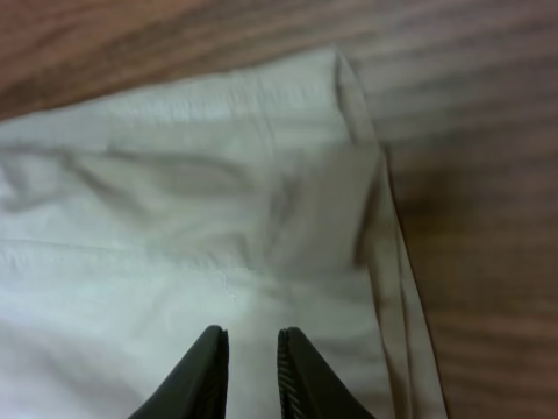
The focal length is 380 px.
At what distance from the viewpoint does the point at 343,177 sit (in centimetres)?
13.6

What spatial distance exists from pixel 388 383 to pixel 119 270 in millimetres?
119

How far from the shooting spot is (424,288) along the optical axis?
0.449 feet

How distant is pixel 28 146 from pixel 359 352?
0.557 ft

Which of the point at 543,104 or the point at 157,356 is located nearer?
the point at 543,104

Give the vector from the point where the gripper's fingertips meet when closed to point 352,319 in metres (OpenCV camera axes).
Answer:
(0.034, 0.006, 0.047)

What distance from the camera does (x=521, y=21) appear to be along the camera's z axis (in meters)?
0.119

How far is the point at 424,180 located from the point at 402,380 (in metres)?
0.073

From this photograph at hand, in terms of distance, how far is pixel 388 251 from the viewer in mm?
136

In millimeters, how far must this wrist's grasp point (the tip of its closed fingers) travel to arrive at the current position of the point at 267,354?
62

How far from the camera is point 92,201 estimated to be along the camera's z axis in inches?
6.26

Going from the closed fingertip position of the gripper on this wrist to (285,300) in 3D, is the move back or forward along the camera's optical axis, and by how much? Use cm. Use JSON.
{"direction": "forward", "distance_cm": 5.2}

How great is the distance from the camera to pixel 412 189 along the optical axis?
133 mm

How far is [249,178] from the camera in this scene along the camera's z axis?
144 millimetres

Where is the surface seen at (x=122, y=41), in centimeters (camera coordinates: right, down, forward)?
(-6.4, -6.9, 15.0)

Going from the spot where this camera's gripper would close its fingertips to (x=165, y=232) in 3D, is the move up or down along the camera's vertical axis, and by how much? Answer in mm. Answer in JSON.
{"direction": "up", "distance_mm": 25}

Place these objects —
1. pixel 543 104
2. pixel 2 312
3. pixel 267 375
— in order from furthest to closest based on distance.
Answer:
pixel 2 312, pixel 267 375, pixel 543 104

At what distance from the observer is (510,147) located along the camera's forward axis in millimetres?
125

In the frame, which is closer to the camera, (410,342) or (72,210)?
(410,342)

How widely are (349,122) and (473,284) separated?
0.229ft

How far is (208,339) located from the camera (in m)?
0.082

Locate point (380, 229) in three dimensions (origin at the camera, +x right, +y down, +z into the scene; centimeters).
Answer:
(3.5, 0.7, 13.6)

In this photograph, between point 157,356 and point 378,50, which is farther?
point 157,356

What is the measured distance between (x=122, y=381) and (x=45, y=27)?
16.4 cm

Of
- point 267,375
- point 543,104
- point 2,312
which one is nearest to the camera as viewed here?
point 543,104

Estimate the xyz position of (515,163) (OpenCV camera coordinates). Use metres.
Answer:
(0.075, -0.015, 0.125)

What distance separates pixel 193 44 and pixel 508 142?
116mm
